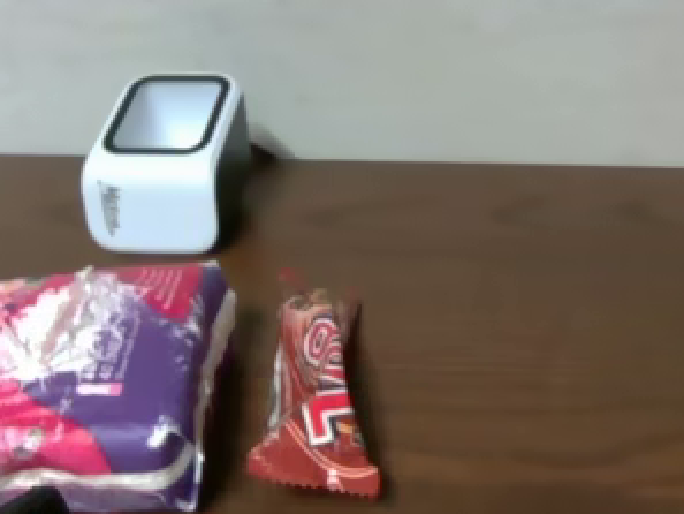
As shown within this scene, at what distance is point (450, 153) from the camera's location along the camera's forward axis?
595mm

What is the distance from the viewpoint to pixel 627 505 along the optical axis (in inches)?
11.52

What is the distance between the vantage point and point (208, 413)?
1.111 feet

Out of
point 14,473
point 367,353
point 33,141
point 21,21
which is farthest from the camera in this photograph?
point 33,141

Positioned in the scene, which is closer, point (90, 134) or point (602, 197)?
point (602, 197)

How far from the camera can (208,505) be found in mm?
317

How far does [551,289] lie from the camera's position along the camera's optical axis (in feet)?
1.430

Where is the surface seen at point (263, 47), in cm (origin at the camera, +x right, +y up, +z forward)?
(-5.7, 15.9, 58.3)

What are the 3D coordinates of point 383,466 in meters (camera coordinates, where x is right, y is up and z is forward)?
(0.019, -0.092, 0.326)

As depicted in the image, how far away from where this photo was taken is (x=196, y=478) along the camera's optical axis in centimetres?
29.9

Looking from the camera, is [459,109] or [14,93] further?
[14,93]

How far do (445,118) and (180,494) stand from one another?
14.77 inches

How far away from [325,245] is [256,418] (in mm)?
167

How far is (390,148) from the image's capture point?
60.3cm

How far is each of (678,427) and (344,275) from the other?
21.8 cm

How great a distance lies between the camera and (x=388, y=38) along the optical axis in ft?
1.831

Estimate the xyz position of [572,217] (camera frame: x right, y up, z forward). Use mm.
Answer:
(162, 27, 508)

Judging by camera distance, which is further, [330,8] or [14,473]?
[330,8]

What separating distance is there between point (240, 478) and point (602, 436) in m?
0.162

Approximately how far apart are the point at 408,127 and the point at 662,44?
198 mm

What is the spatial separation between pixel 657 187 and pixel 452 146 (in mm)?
161

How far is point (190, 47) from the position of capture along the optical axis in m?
0.596

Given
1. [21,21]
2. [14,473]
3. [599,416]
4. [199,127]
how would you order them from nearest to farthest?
[14,473], [599,416], [199,127], [21,21]
